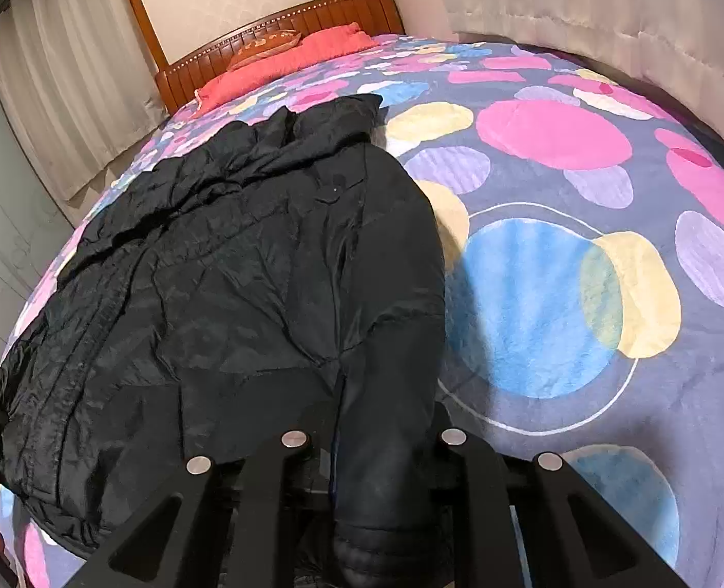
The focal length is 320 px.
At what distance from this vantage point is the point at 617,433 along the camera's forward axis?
94mm

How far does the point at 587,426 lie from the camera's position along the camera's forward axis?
103 millimetres

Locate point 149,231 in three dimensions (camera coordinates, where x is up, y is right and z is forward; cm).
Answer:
(7.6, -25.8, 31.2)

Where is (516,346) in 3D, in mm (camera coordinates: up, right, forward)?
(-25, 74, 137)

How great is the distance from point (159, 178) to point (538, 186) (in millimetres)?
493

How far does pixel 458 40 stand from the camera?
2.452 ft

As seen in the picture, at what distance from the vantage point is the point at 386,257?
141 millimetres

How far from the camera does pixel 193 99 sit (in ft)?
4.601

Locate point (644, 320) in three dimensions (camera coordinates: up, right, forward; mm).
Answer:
(-13, 148, 115)

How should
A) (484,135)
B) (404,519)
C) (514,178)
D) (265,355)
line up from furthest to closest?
(484,135) → (514,178) → (265,355) → (404,519)

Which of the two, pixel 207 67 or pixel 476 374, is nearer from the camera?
pixel 476 374

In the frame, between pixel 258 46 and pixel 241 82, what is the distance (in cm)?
21.3

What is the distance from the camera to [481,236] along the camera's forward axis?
0.601ft

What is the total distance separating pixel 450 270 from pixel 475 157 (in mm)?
126

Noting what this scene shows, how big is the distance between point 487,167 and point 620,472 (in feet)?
0.744

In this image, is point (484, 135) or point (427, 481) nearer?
point (427, 481)

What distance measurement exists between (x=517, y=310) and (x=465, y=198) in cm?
9.8

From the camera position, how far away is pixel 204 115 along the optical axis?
3.655 ft

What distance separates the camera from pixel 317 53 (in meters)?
1.069

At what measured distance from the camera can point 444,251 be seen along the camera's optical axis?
0.186 m

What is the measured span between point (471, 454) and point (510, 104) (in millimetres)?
374

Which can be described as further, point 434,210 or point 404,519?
point 434,210

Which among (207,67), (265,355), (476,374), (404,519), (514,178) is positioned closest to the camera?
(404,519)
